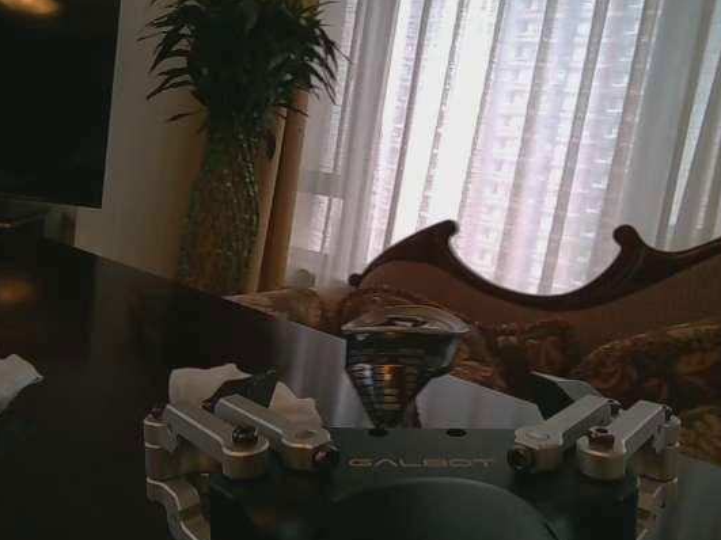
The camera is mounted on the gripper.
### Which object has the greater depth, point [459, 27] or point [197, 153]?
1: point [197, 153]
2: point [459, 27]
1

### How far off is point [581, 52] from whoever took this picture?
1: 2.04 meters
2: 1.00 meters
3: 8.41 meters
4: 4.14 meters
1

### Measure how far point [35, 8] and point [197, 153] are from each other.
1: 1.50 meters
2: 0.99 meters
2

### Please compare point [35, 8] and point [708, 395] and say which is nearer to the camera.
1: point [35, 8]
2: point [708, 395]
2

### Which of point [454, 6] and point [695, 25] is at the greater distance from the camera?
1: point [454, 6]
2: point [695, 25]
1

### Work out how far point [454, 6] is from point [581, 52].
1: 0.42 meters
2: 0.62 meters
2

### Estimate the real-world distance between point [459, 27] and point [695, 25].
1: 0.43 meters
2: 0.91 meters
2

